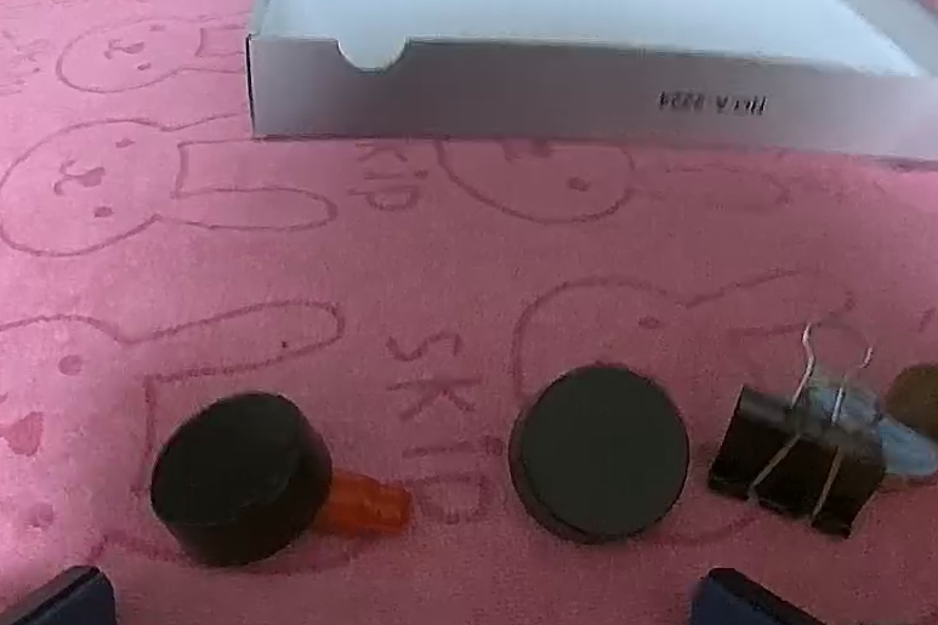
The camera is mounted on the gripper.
Do you know how wide the matte black cylindrical cap @ x=242, y=481 is? Answer: roughly 0.032 m
How broad is the black puck @ x=598, y=453? Answer: roughly 0.034 m
From the camera, how far is the matte black cylindrical cap @ x=242, y=481? Answer: roughly 0.160 m
